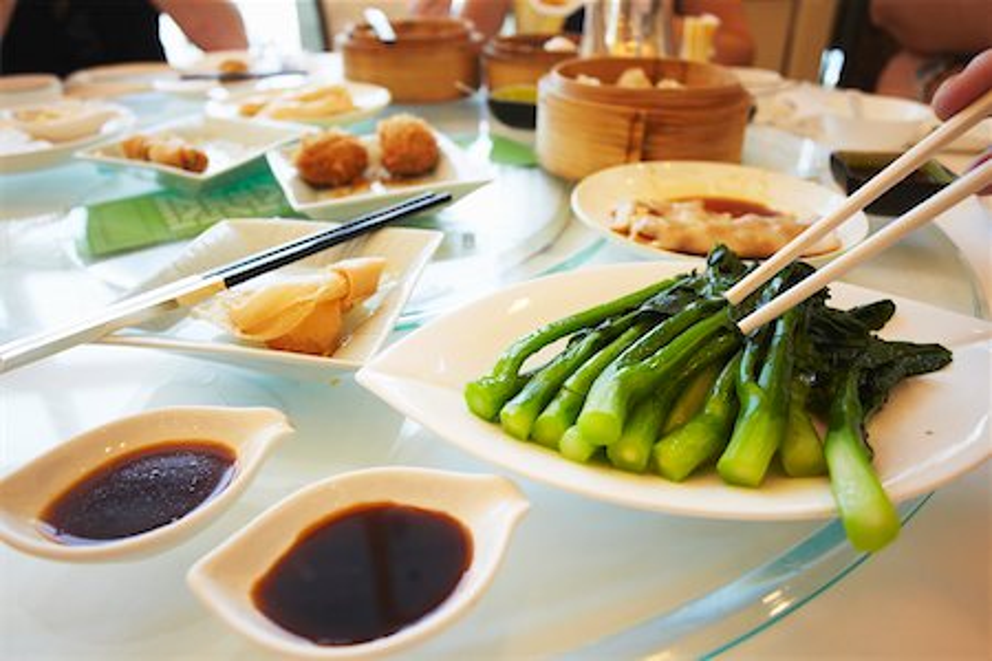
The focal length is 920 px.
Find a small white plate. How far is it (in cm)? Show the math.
Pixel: (270, 234)
Opposite edges: (102, 340), (428, 261)
Size in pixels = √((428 − 102)² + (340 − 261)²) = 335 px
Actual size ≈ 17.1 cm
Depth = focal length × actual size ÷ size in pixels = 920 × 17.1 ÷ 335 = 47.0 cm
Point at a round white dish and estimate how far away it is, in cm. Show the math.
Pixel: (706, 183)
Opposite edges: (574, 190), (867, 219)
Size in pixels = √((867 − 574)² + (219 − 190)²) = 294 px
Actual size ≈ 19.6 cm
Depth = focal length × actual size ÷ size in pixels = 920 × 19.6 ÷ 294 = 61.3 cm
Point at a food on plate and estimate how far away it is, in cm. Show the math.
Pixel: (713, 388)
Opposite edges: (470, 384), (942, 366)
Size in pixels = √((942 − 470)² + (384 − 366)²) = 472 px
Actual size ≈ 18.6 cm
Depth = focal length × actual size ÷ size in pixels = 920 × 18.6 ÷ 472 = 36.3 cm
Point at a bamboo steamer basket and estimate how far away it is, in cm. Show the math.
Pixel: (638, 115)
Opposite edges: (538, 122), (750, 106)
Size in pixels = √((750 − 538)² + (122 − 106)²) = 213 px
Actual size ≈ 14.8 cm
Depth = focal length × actual size ÷ size in pixels = 920 × 14.8 ÷ 213 = 63.9 cm
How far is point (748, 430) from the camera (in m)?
0.34
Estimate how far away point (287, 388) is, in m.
0.42
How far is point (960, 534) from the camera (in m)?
0.37
